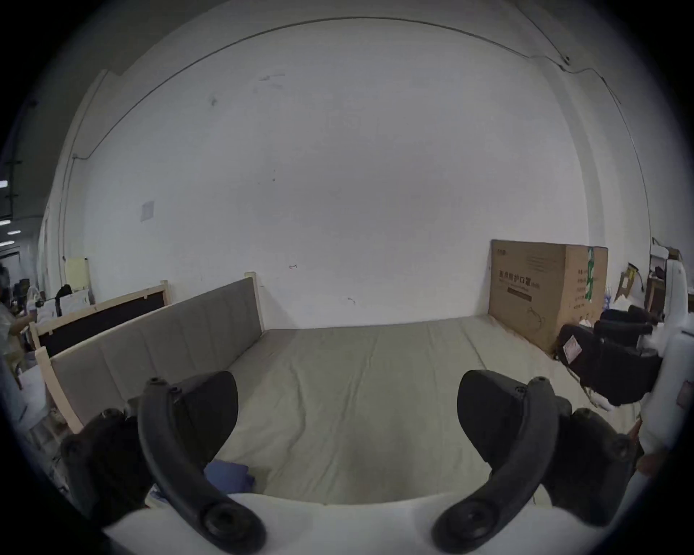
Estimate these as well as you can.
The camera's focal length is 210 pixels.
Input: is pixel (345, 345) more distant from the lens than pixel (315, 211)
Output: nope
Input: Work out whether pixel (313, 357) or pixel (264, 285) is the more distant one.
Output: pixel (264, 285)
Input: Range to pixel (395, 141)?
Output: 103.3cm
